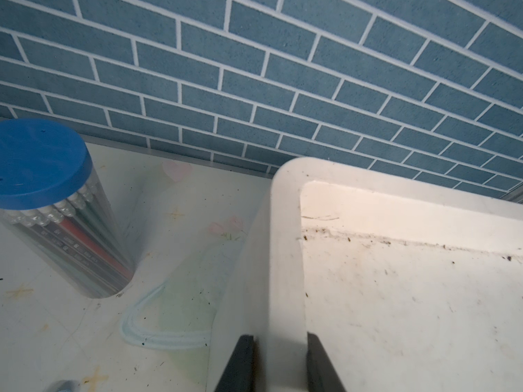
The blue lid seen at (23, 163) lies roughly 19.4 cm from the fingertips.
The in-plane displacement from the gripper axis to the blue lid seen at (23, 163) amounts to 16.8 cm left and 4.2 cm up.
